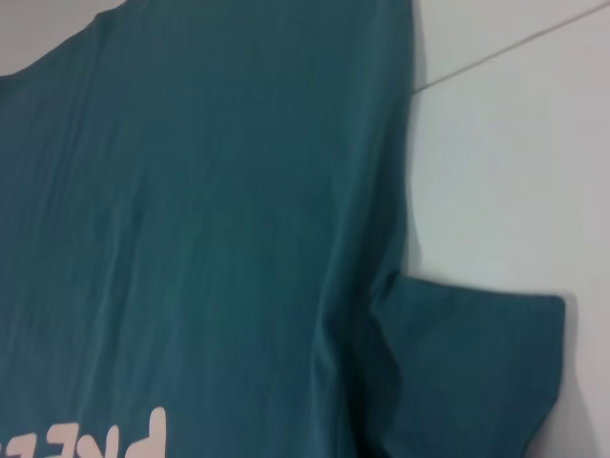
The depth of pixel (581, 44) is 293mm.
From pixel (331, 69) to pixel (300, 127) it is 47mm.
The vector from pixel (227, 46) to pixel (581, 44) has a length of 280mm.
